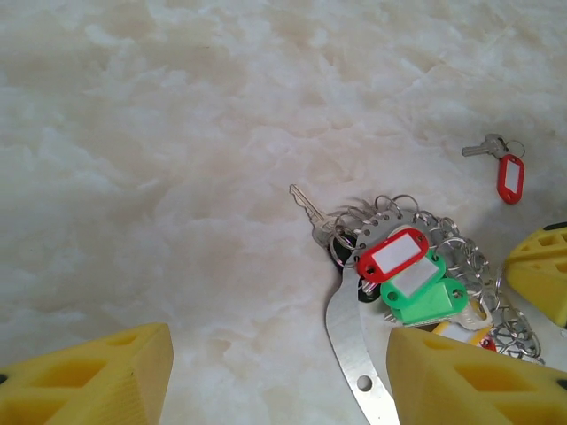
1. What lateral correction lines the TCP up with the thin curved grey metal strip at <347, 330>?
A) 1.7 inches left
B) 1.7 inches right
B
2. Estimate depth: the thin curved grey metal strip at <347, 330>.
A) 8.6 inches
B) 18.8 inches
A
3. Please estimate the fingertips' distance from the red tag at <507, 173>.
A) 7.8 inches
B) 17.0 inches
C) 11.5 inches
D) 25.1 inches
C
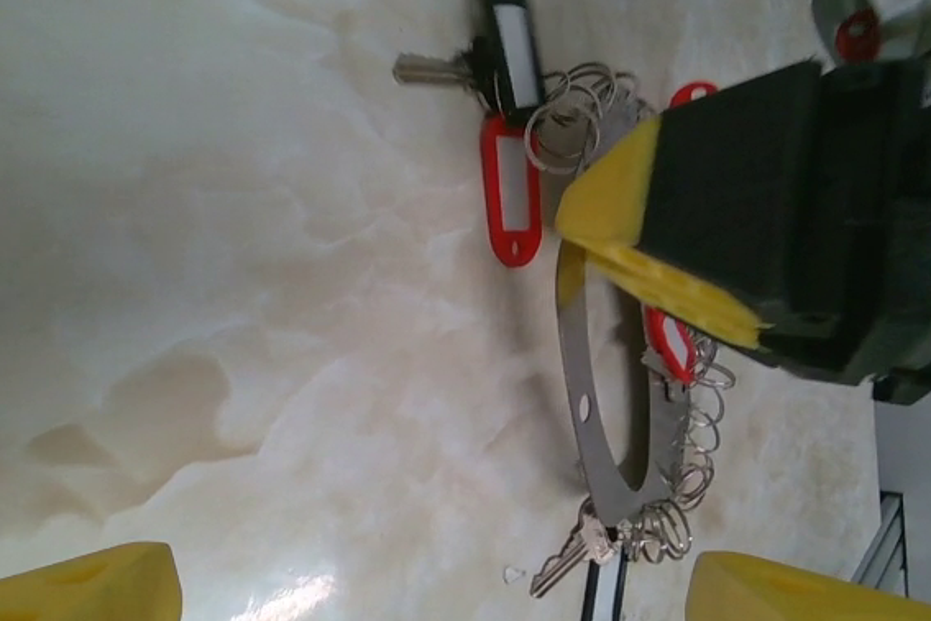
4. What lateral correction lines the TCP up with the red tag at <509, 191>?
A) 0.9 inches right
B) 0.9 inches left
A
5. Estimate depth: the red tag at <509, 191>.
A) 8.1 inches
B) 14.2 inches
A
